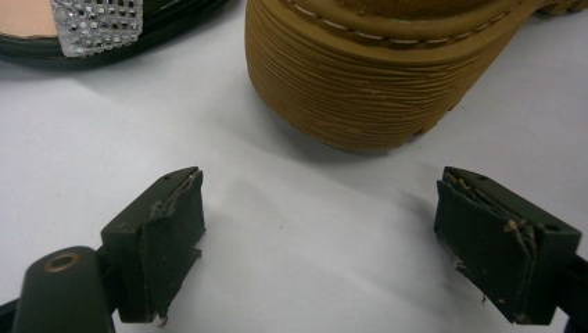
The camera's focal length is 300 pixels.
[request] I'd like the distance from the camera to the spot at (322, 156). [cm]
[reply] About 11.8 centimeters.
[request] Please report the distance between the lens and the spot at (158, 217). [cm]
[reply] About 6.3 centimeters.
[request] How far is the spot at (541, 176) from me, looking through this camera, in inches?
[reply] About 4.5 inches.
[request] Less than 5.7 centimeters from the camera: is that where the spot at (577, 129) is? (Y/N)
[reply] N.
